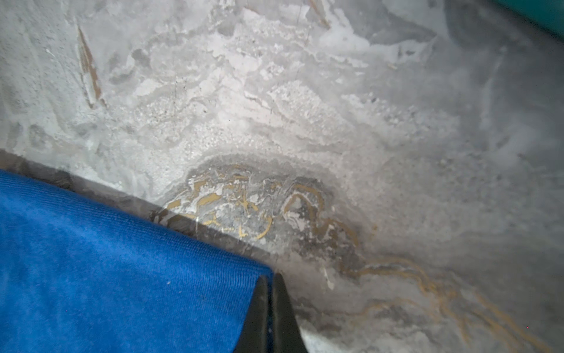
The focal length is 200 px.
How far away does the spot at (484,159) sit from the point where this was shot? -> 7.9 centimeters
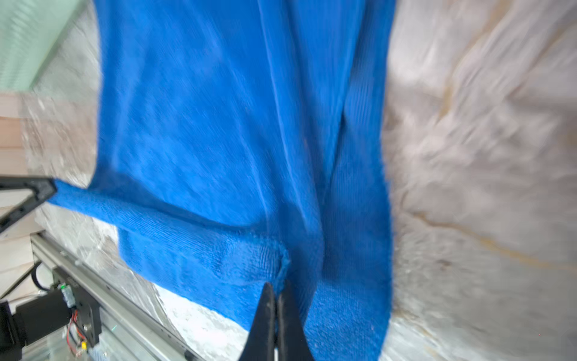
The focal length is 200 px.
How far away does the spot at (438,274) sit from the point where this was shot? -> 9.0 centimeters
